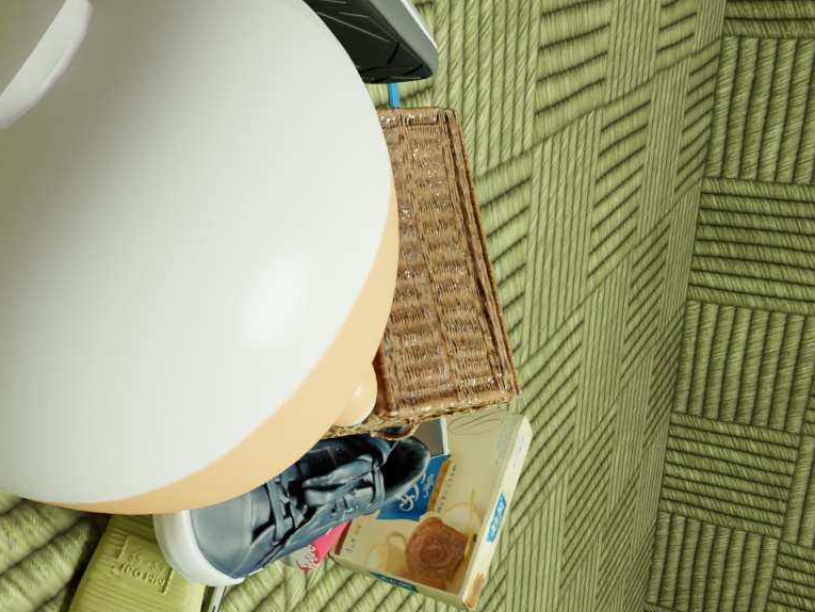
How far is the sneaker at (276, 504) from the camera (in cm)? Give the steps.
Edge pixels: (168, 562), (425, 445)
Physical span parallel to the image plane ≈ 19.8 cm
Span in the image = √((425 − 168)² + (562 − 445)²) = 282 px
Focal length ≈ 980 px
Distance from the camera = focal length × physical span ÷ span in the image = 980 × 19.8 ÷ 282 = 68.8 cm
